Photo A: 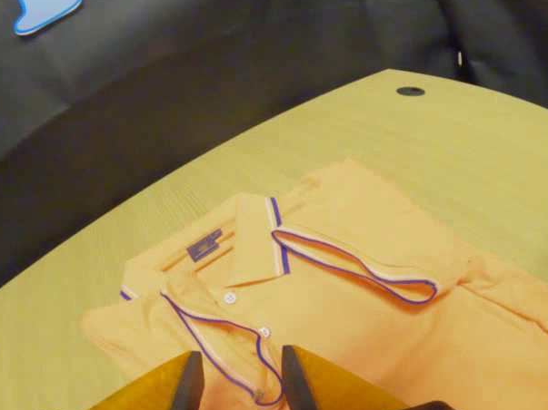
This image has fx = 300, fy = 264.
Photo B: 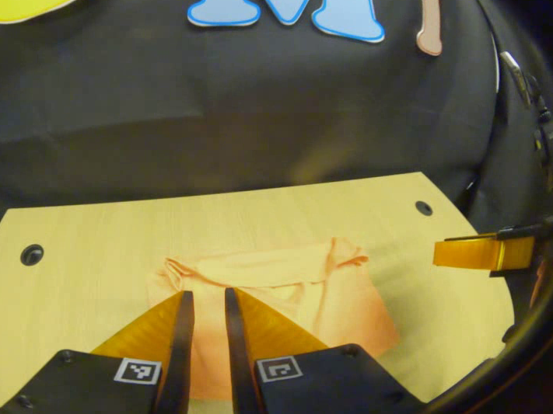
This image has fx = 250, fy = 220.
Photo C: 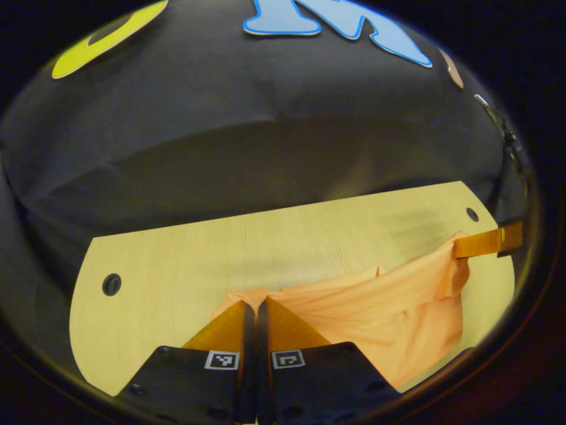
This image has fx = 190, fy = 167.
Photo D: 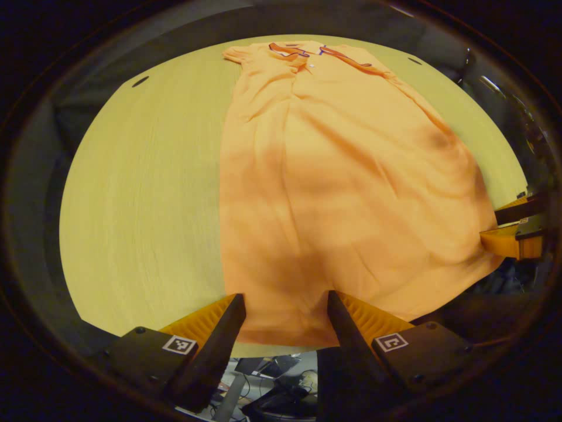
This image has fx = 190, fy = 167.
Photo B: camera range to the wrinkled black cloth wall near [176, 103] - 0.37 metres
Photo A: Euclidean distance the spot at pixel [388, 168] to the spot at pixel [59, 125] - 0.46 metres
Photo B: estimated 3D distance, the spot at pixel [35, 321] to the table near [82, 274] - 0.13 metres
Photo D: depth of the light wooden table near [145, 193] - 0.15 metres
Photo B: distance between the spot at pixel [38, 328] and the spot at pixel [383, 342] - 0.53 metres
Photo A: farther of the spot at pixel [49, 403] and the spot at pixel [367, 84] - the spot at pixel [367, 84]
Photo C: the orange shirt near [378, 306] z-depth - 0.19 metres
